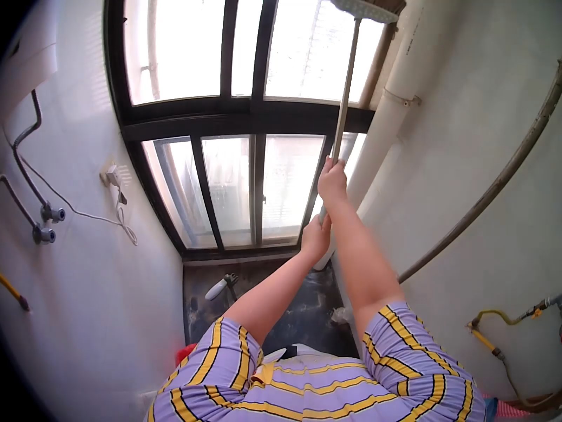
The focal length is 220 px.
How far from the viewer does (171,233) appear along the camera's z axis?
129.3 centimetres

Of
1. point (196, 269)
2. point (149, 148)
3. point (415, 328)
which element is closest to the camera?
point (415, 328)

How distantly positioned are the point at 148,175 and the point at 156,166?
6.1 centimetres

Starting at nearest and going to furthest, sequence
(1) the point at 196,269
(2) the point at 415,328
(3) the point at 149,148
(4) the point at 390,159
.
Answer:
(2) the point at 415,328
(3) the point at 149,148
(4) the point at 390,159
(1) the point at 196,269

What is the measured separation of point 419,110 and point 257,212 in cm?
99.4

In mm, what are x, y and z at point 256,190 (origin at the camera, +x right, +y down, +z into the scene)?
(-126, -103, 1131)

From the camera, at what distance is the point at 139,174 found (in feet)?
2.854

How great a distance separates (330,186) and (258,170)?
0.611m

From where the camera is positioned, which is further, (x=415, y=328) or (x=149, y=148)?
(x=149, y=148)

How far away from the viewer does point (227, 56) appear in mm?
570

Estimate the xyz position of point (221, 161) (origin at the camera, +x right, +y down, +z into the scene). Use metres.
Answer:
(-0.492, -0.391, 1.683)

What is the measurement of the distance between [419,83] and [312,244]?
25.88 inches

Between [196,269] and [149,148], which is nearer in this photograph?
[149,148]

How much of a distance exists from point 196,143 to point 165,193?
47.2 centimetres

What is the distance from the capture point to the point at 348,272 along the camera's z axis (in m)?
0.370

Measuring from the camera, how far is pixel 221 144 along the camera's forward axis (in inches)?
71.61

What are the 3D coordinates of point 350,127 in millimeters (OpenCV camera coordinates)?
(685, -833, 1979)

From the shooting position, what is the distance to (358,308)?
1.075 ft

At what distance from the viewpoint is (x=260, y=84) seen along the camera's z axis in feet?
2.136

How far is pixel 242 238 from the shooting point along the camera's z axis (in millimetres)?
1550

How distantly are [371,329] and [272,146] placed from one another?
0.920m

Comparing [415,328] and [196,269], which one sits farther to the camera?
[196,269]

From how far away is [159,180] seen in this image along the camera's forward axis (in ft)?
3.276
